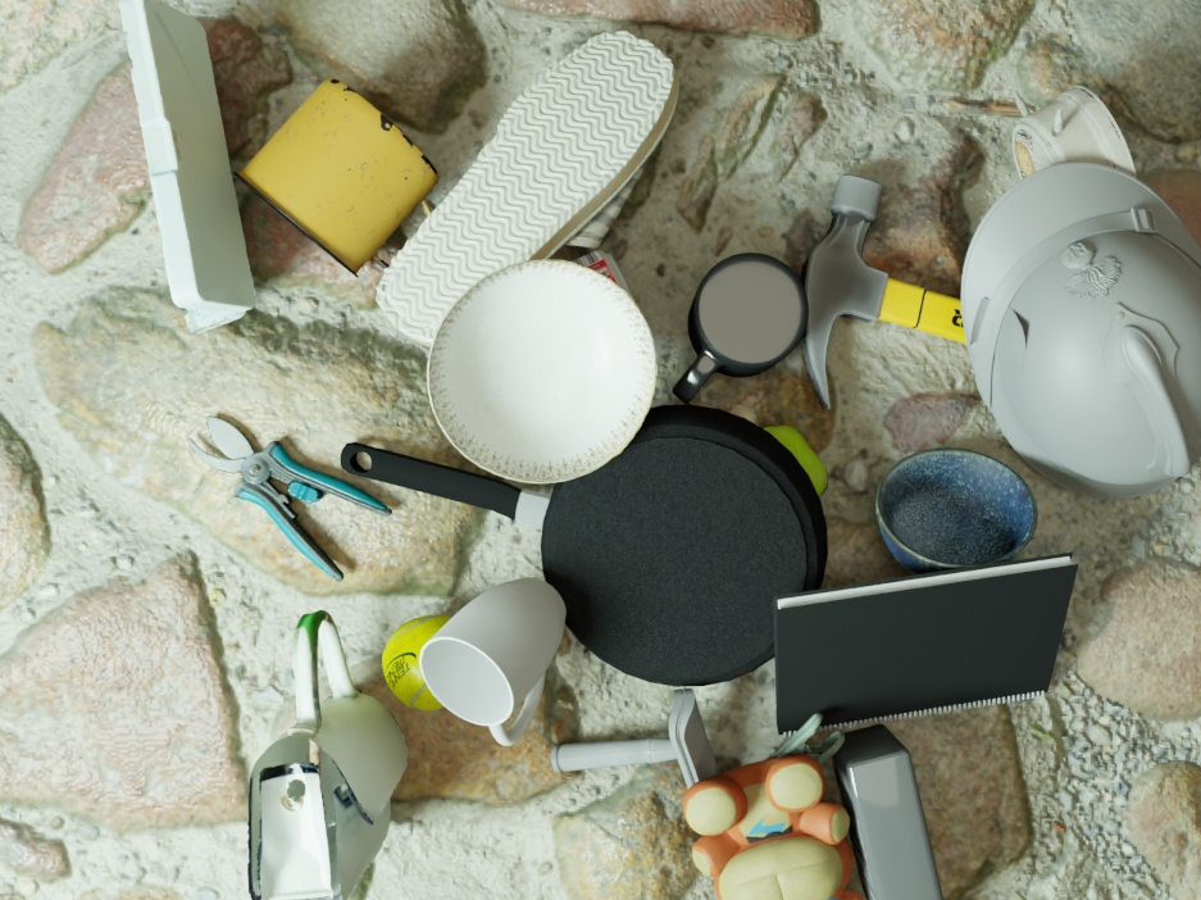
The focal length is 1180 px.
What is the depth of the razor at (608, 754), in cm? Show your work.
Edges: (553, 767), (697, 706)
Physical span parallel to the image plane ≈ 11.2 cm
Span in pixels = √((697 − 553)² + (767 − 706)²) = 156 px
Distance from the camera = focal length × physical span / span in pixels = 1180 × 11.2 / 156 = 84.7 cm
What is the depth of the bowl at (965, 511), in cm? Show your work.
Edges: (875, 510), (1036, 510)
Physical span parallel to the image plane ≈ 11.7 cm
Span in pixels = 1036 − 875 = 161 px
Distance from the camera = focal length × physical span / span in pixels = 1180 × 11.7 / 161 = 85.8 cm
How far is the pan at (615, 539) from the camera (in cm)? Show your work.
Edges: (375, 481), (781, 435)
Physical span parallel to the image plane ≈ 28.7 cm
Span in pixels = √((781 − 375)² + (481 − 435)²) = 409 px
Distance from the camera = focal length × physical span / span in pixels = 1180 × 28.7 / 409 = 82.8 cm
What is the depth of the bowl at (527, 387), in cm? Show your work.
Edges: (426, 372), (657, 372)
Physical span parallel to the image plane ≈ 15.2 cm
Span in pixels = 657 − 426 = 231 px
Distance from the camera = focal length × physical span / span in pixels = 1180 × 15.2 / 231 = 77.6 cm
